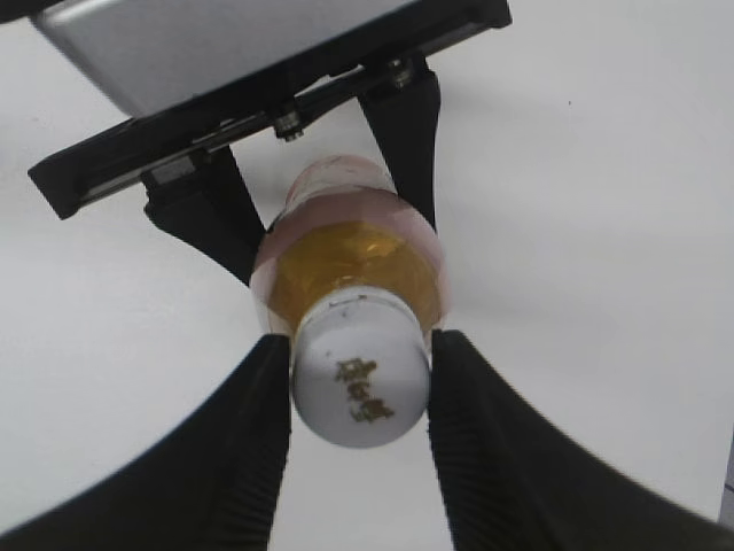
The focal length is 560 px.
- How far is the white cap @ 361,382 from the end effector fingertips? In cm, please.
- 0.9 cm
